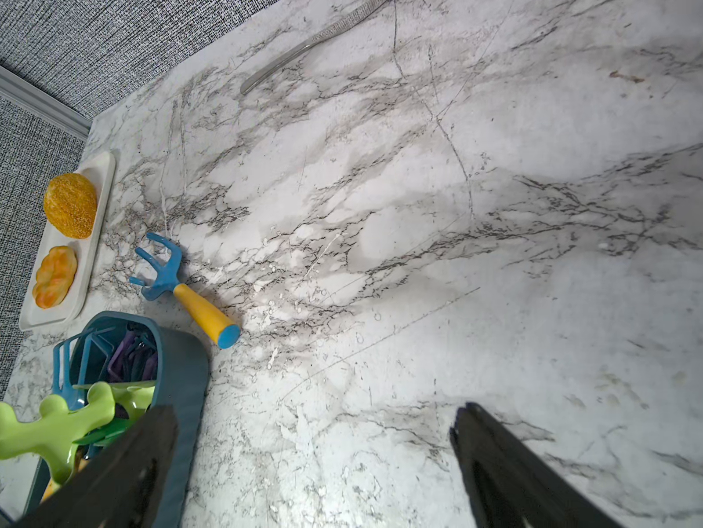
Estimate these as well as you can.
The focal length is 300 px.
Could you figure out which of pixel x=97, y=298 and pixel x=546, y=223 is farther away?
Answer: pixel x=97, y=298
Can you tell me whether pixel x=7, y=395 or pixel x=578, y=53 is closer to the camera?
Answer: pixel x=578, y=53
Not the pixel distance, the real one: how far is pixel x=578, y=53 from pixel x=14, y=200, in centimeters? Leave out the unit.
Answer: 98.1
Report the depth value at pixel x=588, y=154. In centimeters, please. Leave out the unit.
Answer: 22.1
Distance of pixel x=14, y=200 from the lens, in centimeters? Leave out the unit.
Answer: 56.6
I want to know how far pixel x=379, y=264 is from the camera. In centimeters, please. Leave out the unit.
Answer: 25.8
